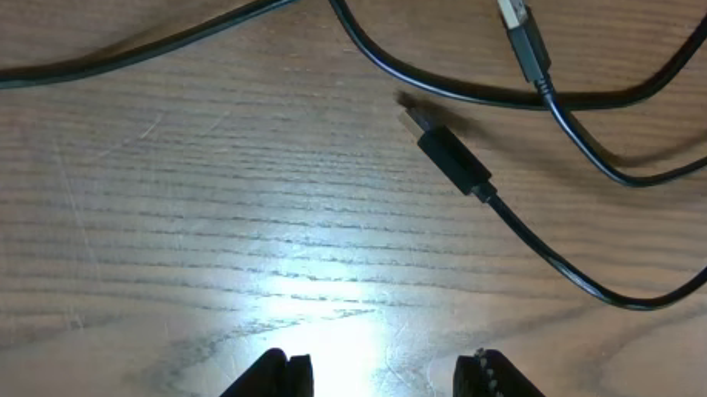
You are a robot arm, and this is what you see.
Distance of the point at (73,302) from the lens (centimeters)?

The depth is 20.5 cm.

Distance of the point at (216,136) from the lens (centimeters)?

The depth is 18.9 cm.

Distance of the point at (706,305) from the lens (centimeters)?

The depth is 24.5 cm.

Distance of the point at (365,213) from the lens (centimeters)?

The depth is 20.6 cm.

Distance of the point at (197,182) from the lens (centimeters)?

The depth is 19.4 cm.

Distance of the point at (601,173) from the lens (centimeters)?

The depth is 21.2 cm.

